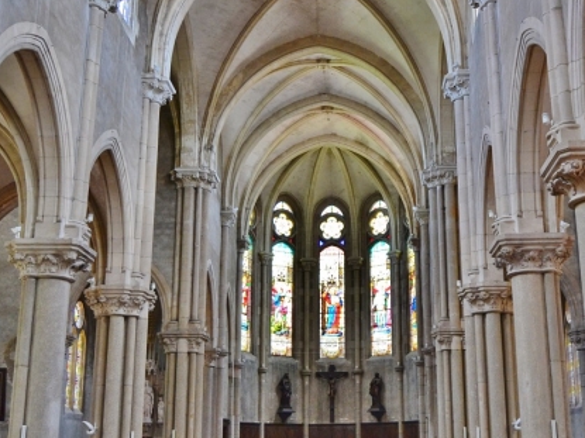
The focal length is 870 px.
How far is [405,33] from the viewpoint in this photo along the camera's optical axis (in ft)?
103

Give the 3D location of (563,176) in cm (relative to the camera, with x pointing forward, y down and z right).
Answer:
(1168, -58, 370)

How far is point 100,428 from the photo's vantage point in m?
22.5

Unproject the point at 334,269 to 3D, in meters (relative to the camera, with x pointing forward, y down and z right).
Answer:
(49.87, 2.91, 2.44)

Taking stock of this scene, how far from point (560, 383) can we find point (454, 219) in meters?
13.7

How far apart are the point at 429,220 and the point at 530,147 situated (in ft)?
61.4

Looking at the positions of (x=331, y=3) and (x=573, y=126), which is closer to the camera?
(x=573, y=126)

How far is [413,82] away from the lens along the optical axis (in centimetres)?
3240

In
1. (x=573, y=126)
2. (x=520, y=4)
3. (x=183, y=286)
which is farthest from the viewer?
(x=183, y=286)

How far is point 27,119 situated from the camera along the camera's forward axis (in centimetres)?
1862

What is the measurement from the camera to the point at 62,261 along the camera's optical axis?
58.3 feet

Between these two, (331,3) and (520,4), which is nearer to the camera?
(520,4)

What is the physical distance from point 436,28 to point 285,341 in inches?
909

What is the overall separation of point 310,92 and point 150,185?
688 inches

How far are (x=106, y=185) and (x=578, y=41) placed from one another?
13613 mm

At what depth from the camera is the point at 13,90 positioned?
18.1m

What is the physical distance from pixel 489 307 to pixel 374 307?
2839cm

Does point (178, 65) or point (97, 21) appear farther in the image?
point (178, 65)

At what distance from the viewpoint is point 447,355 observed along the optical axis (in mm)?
28448

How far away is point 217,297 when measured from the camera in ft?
119

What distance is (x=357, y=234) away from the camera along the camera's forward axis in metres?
49.7

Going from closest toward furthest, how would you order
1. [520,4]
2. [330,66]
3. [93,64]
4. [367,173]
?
[520,4]
[93,64]
[330,66]
[367,173]

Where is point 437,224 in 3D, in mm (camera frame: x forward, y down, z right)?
(30194, 197, 5081)
